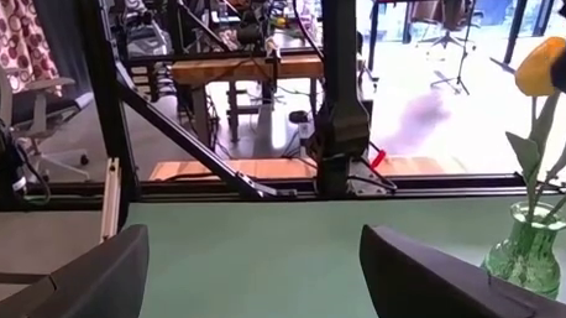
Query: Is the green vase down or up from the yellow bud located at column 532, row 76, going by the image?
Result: Down.
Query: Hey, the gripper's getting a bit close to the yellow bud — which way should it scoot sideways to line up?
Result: Right.
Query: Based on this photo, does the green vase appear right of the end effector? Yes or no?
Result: Yes.
